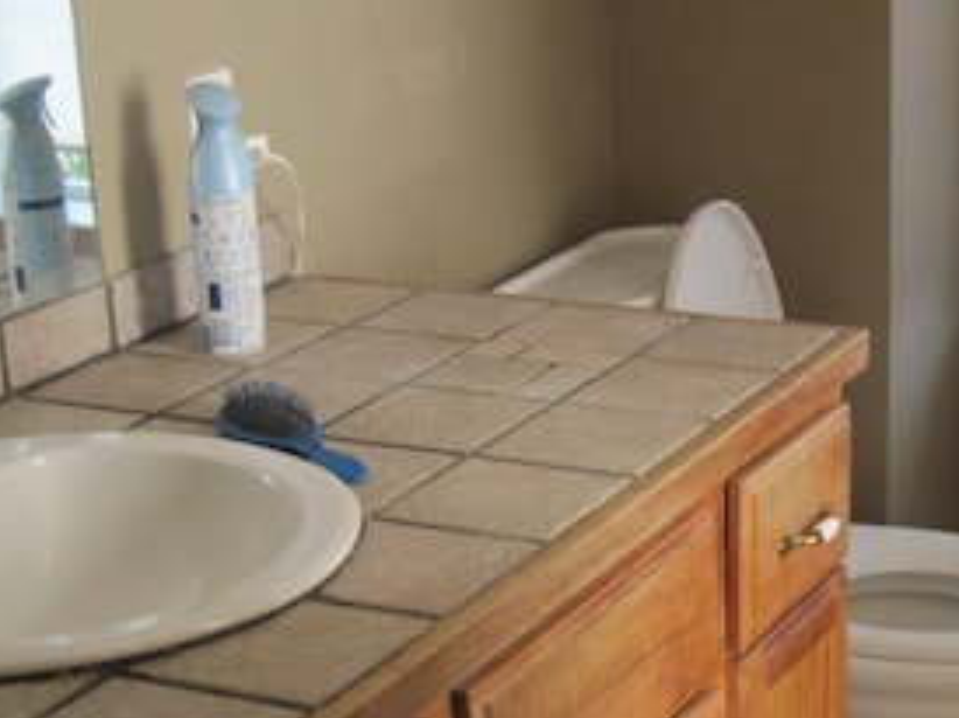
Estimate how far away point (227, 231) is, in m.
1.976
